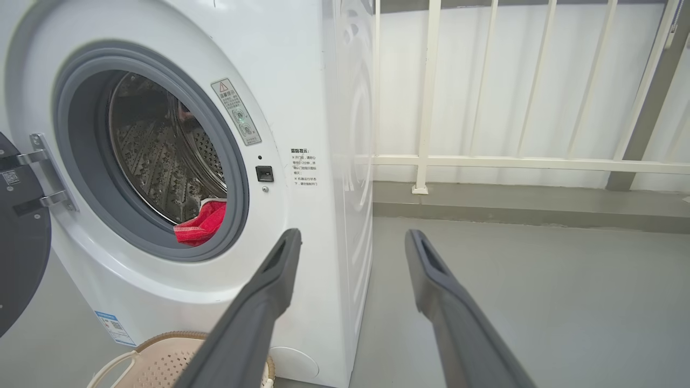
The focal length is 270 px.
The surface at [392, 131] lies at a distance from the surface at [193, 146] of about 29.0 inches.
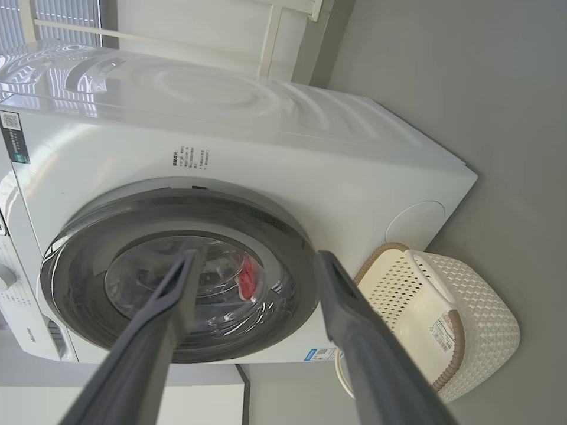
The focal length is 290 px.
The surface at [189, 72] lies at a distance from the surface at [505, 20] of about 22.0 inches.
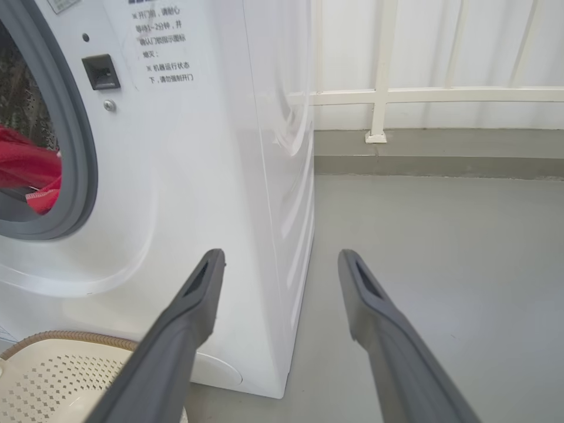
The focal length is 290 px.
The surface at [173, 165] lies at a distance from the surface at [523, 180] of about 39.9 inches.
